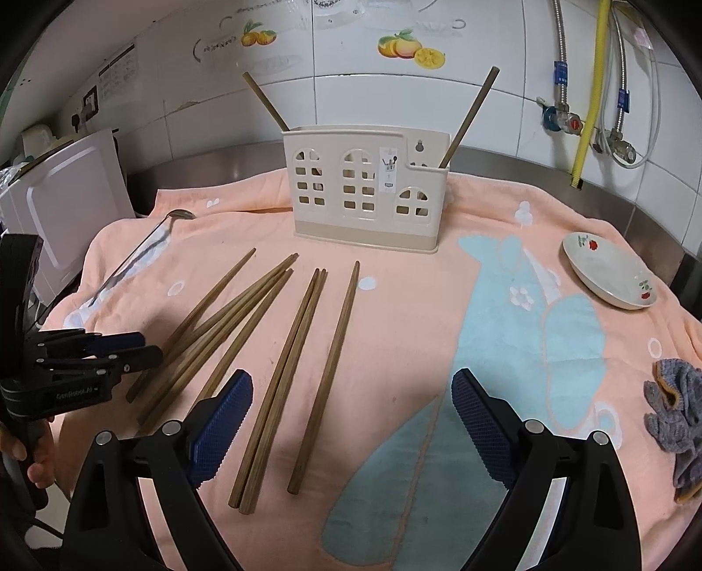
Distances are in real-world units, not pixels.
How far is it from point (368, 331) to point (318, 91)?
0.37 meters

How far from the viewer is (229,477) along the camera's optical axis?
0.13 m

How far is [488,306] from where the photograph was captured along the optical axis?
0.25 m

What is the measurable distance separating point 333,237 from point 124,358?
0.888 ft

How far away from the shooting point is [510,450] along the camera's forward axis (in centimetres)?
6.0

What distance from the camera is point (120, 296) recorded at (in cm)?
26.4

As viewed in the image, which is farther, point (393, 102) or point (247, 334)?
point (393, 102)

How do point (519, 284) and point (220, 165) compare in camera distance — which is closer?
point (519, 284)

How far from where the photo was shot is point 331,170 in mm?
279

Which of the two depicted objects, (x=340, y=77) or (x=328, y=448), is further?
(x=340, y=77)

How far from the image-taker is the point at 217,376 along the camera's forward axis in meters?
0.19

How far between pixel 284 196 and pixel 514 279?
1.141 feet

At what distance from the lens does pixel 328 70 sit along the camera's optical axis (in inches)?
11.89

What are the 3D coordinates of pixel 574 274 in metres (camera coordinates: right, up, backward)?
(0.317, 0.034, -0.283)

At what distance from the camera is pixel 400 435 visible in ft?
0.52

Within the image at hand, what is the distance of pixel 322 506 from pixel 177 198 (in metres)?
0.57

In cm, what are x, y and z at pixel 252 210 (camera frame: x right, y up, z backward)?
(-16.3, 14.6, -41.2)

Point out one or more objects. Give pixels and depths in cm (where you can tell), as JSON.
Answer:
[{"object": "white appliance", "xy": [66, 207]}, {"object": "stainless steel counter", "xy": [653, 240]}, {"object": "peach towel", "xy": [439, 308], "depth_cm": 24.8}, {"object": "wall socket", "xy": [90, 102]}, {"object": "yellow hose", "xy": [597, 86]}, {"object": "valve", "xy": [564, 121]}]
